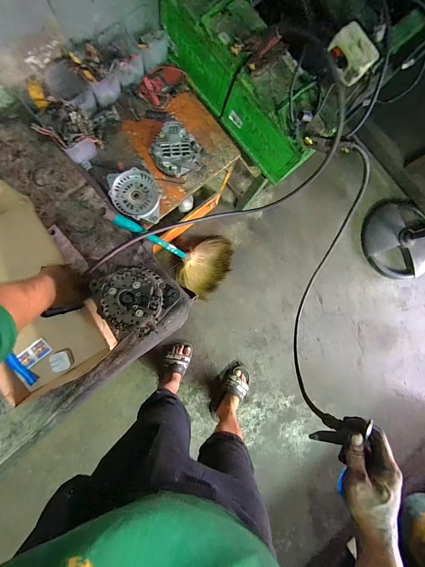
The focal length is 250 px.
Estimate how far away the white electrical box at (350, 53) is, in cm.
58.2
